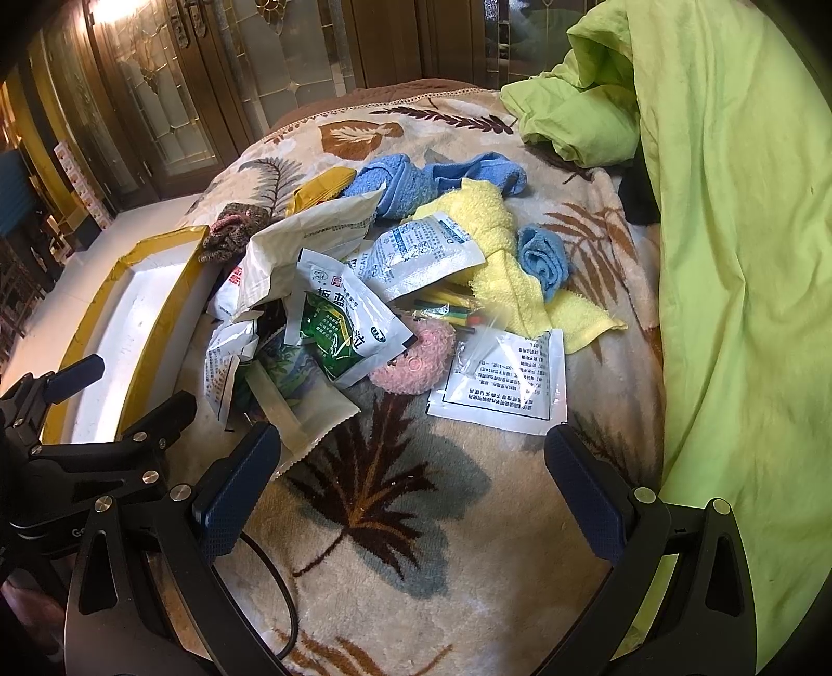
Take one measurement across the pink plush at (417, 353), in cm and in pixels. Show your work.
Real span: about 4.8 cm
Edges: (395, 393), (437, 319)
Apparent span = sqrt((437 - 395)^2 + (393 - 319)^2) = 85 px
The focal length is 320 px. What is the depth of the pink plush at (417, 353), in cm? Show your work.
Depth = focal length * real span / apparent span = 320 * 4.8 / 85 = 18.1 cm
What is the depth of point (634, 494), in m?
0.063
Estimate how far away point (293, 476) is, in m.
0.172
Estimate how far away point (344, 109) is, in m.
0.446
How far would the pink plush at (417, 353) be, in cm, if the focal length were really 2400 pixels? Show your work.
Depth = focal length * real span / apparent span = 2400 * 4.8 / 85 = 135.5 cm
